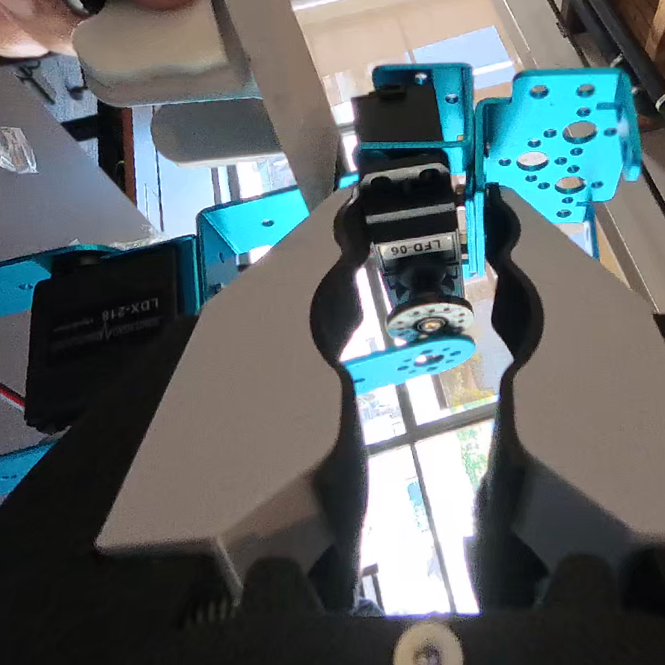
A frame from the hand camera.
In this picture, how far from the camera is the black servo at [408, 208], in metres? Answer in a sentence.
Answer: I'd say 0.119 m.
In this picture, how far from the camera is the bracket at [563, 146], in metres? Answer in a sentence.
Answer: I'd say 0.128 m.
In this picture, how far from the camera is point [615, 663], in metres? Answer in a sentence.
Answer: I'd say 0.051 m.
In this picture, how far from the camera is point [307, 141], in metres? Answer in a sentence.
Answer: I'd say 0.158 m.
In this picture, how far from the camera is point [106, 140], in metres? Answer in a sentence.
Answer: I'd say 1.987 m.
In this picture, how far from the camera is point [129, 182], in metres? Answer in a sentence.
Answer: I'd say 1.879 m.
